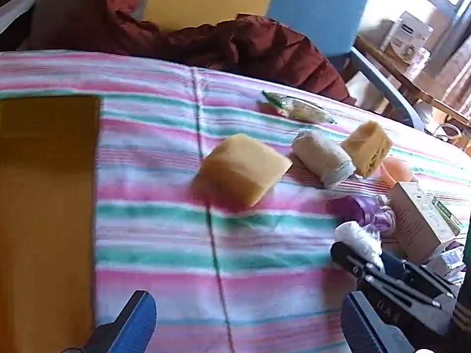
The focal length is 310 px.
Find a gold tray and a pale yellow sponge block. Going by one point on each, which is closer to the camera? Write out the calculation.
Gold tray: at (12, 206), depth ≈ 20.6 cm
Pale yellow sponge block: at (244, 167), depth ≈ 27.7 cm
Depths: 20.6 < 27.7
Closer: gold tray
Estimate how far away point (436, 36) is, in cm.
132.2
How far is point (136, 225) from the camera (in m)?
0.238
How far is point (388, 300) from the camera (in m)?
0.183
